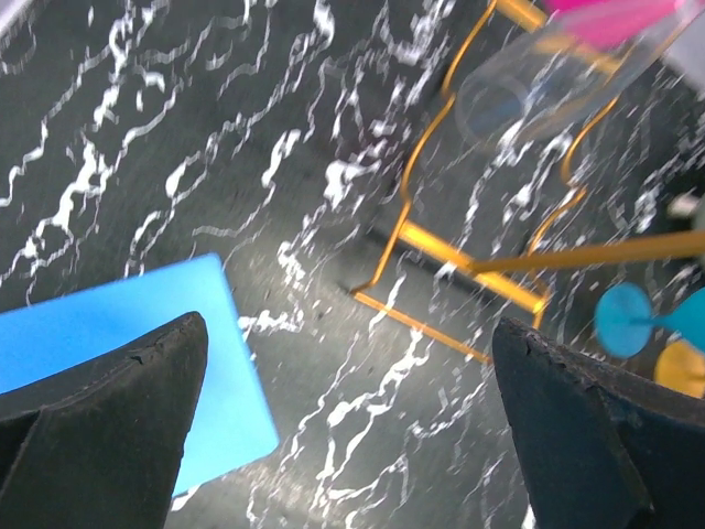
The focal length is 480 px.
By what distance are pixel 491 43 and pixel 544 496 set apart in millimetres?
456

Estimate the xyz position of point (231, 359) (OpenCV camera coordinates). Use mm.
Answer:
(-92, 73, 364)

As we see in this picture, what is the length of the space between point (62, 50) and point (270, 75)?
0.152m

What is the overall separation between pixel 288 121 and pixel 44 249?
0.205 meters

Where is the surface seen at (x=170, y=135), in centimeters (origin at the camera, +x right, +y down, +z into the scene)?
(-14.0, -9.9, 36.5)

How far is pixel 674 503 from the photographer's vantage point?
0.064m

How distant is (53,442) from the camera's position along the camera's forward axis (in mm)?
73

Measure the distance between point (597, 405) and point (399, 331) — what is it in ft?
1.082

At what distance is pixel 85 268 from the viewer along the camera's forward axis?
34.1 cm

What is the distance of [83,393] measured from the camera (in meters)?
0.084

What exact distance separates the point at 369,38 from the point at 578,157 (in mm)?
245

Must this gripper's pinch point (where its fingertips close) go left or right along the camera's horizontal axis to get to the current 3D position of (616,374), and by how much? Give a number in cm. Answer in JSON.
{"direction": "right", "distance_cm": 5.5}

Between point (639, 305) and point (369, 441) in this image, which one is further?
point (639, 305)

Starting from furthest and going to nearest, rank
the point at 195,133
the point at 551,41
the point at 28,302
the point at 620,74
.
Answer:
the point at 195,133, the point at 28,302, the point at 551,41, the point at 620,74

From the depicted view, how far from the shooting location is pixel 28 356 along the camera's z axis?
314 millimetres

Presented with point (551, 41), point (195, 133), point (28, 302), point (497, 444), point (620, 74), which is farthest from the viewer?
point (497, 444)

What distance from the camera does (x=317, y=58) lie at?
1.334 ft

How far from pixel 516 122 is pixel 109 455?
0.836ft

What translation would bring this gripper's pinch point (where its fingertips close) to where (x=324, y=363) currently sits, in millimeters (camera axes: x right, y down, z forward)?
(-22, 62, 241)

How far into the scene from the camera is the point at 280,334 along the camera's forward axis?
1.249 feet

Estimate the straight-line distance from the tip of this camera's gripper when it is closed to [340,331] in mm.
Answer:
250

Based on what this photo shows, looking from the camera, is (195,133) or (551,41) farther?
(195,133)

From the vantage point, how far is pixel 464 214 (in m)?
0.441

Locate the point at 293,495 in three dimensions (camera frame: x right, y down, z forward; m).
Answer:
(-0.047, 0.183, 0.375)

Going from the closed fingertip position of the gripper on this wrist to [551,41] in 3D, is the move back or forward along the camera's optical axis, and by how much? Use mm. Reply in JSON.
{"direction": "forward", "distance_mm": 100}

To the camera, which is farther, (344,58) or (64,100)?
(344,58)

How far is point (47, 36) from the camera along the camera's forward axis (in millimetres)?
344
